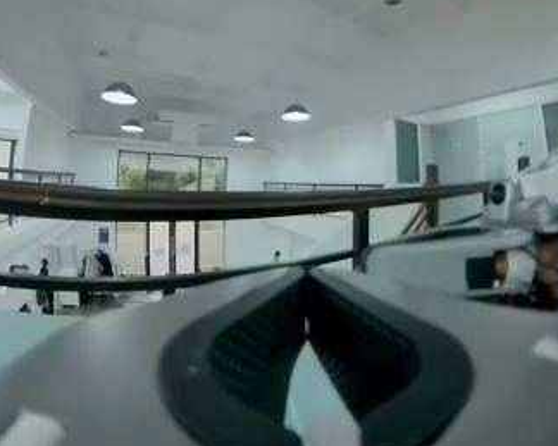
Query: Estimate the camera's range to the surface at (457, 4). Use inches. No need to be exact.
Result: about 98 in
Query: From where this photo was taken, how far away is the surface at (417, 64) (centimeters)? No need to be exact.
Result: about 365 cm
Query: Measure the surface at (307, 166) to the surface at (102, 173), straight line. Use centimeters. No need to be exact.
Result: about 557 cm
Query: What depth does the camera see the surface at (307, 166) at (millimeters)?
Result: about 6712 mm
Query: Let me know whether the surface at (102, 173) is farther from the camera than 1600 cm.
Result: no
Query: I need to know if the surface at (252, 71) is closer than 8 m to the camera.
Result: yes
